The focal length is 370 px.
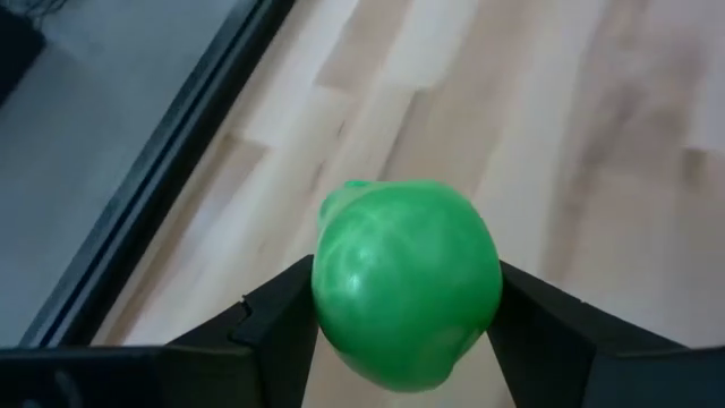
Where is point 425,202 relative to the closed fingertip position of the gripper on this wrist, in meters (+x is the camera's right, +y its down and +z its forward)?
(0.004, -0.020, -0.025)

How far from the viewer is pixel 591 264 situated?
0.18 m

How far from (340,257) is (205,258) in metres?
0.18

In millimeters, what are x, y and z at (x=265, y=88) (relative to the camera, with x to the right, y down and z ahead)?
(-75, -88, 273)

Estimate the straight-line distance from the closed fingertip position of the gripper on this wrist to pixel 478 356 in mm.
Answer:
98

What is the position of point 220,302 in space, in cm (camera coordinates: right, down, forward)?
(-8.8, 5.7, 22.2)

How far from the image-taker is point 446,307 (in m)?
0.08

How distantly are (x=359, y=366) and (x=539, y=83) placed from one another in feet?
0.67

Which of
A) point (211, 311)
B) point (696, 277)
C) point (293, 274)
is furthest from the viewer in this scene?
point (211, 311)

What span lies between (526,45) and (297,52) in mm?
161

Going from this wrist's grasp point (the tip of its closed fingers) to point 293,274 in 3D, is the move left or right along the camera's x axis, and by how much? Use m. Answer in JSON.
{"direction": "left", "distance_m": 0.028}

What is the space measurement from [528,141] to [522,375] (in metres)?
0.16

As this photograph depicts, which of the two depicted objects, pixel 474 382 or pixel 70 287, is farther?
pixel 70 287

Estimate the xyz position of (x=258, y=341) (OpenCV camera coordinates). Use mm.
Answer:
(-18, 22, 60)

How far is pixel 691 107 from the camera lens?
0.19m

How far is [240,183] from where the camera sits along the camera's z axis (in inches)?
9.80

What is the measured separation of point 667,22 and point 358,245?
250mm

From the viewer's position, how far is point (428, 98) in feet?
0.77

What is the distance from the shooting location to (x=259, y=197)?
0.791ft

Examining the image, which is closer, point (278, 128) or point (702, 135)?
point (702, 135)

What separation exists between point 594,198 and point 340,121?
0.512 ft

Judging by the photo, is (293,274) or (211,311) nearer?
(293,274)

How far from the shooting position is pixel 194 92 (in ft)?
0.87

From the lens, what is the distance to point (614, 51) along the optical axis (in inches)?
8.40

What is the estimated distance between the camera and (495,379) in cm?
17.3

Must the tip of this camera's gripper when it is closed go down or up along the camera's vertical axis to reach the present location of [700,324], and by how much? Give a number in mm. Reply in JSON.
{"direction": "down", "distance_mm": 33}

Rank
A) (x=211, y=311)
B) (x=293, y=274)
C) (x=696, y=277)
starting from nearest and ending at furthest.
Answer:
(x=293, y=274)
(x=696, y=277)
(x=211, y=311)
